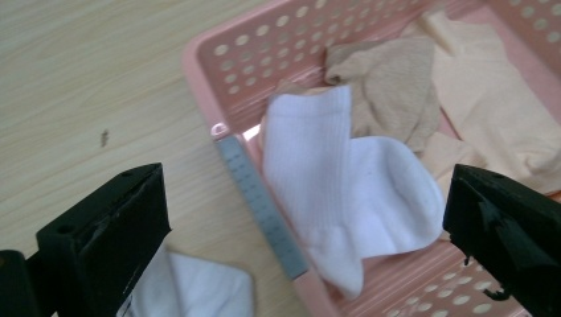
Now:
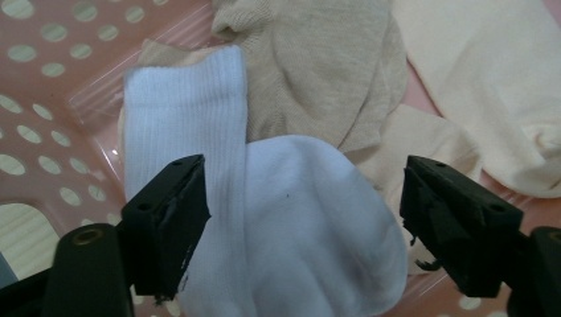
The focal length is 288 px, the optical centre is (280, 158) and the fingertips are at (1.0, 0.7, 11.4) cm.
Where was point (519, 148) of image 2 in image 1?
[513, 165]
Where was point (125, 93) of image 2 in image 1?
[269, 107]
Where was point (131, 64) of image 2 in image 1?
[269, 92]
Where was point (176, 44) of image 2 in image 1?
[299, 83]
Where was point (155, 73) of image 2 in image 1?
[291, 97]
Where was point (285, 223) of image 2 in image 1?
[367, 189]
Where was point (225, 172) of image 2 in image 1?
[337, 152]
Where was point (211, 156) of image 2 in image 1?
[326, 145]
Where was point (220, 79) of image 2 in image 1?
[336, 104]
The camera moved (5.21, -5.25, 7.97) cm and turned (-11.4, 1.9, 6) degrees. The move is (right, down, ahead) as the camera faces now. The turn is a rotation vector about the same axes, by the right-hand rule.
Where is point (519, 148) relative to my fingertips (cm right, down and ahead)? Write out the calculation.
Same point in image 1: (513, 165)
Lens distortion: small
With the camera's turn undone = (513, 165) rotated by (11.4, -1.9, -6) degrees = (499, 84)
Shift in y = 84 − 148 = -64 px
Pixels from centre = 84 − 158 = -74 px
Depth = (focal length × move down − pixels from centre × move ahead) ÷ shift = (288 × (-5.25) − (-74) × 7.97) ÷ (-64) = (-1512 − (-589.78)) ÷ (-64) = -922.22 ÷ (-64) = 14.4 cm
Right of the camera ≈ 12.1 cm
Down from the camera ≈ -0.5 cm
From the fingertips = (right, down, depth) − fingertips = (12.1, -0.5, 14.4) − (1.0, 0.7, 11.4) = (11.1, -1.2, 3.0) cm
Between the fingers? no
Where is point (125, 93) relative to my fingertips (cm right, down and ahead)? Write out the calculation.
Same point in image 1: (269, 107)
Lens distortion: small
With the camera's turn undone = (269, 107) rotated by (11.4, -1.9, -6) degrees = (250, 47)
Shift in x = 250 − 125 = 125 px
Pixels from centre = 250 − 280 = -30 px
Depth = (focal length × move right − pixels from centre × move ahead) ÷ shift = (288 × 5.21 − (-30) × 7.97) ÷ 125 = (1500.48 − (-239.1)) ÷ 125 = 1739.58 ÷ 125 = 13.9 cm
Right of the camera = (x − centre x) × depth ÷ focal length = (125 − 280) × 13.9 ÷ 288 = -7.5 cm
Down from the camera = (y − centre y) × depth ÷ focal length = (93 − 158) × 13.9 ÷ 288 = -3.1 cm
From the fingertips = (right, down, depth) − fingertips = (-7.5, -3.1, 13.9) − (1.0, 0.7, 11.4) = (-8.5, -3.8, 2.5) cm
Between the fingers? no
